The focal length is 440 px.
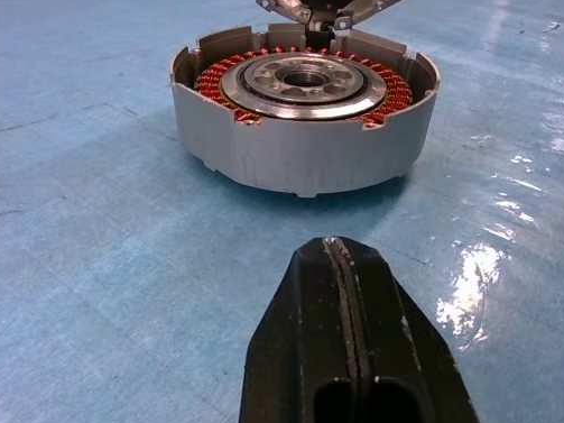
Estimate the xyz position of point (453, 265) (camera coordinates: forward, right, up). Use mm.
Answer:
(136, 54, -17)

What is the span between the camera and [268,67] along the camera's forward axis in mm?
159

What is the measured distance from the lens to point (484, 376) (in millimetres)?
108

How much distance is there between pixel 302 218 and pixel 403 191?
1.66 inches

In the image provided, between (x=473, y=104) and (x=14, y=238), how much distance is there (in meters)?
0.212

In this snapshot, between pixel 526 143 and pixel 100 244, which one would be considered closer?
pixel 100 244

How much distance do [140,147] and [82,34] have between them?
14.5cm

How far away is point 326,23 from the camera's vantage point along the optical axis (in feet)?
0.589

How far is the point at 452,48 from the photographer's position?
0.940ft

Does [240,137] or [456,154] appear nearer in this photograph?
[240,137]

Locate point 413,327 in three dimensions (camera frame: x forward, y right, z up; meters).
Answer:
(0.068, 0.020, -0.018)

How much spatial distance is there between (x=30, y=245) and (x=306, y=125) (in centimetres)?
9.2

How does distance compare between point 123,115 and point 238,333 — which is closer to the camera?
point 238,333

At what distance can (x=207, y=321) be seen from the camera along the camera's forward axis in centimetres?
11.7

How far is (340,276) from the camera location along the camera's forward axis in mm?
76

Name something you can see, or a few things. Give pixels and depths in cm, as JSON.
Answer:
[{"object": "motor housing", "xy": [303, 123], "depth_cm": 13.1}]

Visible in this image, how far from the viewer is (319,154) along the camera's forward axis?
0.135 meters

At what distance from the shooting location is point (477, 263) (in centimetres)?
13.8
